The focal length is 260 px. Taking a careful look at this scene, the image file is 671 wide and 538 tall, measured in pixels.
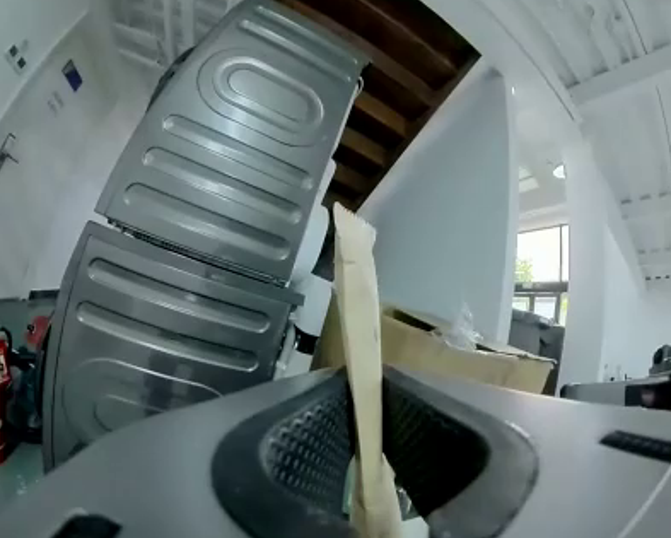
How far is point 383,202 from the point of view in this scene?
206.6cm

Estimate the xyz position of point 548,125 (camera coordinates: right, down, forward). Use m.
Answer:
(1.511, -1.001, 1.305)

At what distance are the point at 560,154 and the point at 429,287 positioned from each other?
5.272ft

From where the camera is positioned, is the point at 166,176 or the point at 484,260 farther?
the point at 484,260

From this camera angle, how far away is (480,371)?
19.60 inches

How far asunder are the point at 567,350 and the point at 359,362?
1.82 m

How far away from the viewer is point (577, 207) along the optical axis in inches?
51.28

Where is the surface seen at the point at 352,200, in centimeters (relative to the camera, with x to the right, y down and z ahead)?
(14.1, -57.7, 211.2)

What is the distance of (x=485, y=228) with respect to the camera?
1.07 m

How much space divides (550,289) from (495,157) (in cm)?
333.0

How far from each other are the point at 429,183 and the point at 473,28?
3.188 ft

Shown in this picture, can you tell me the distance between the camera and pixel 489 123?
1.18 meters

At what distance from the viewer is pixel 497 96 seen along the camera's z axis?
3.771 ft

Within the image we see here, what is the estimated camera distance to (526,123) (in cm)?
140.8

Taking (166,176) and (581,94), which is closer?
(166,176)

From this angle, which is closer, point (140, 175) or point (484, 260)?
point (140, 175)

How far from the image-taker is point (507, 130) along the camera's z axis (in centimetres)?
105.0

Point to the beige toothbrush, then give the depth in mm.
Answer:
[359, 325], 99 mm
